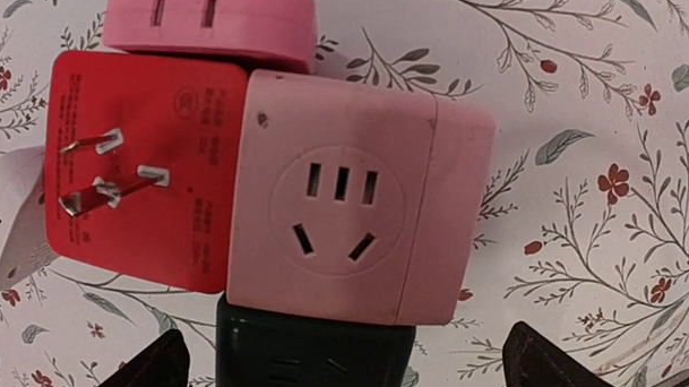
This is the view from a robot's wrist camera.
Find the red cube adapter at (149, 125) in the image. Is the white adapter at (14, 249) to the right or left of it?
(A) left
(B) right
(A) left

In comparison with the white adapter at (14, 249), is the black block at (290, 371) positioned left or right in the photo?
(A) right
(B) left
(A) right

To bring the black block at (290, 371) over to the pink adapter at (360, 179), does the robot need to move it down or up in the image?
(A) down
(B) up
(B) up

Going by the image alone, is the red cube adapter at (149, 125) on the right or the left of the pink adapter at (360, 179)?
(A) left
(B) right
(A) left

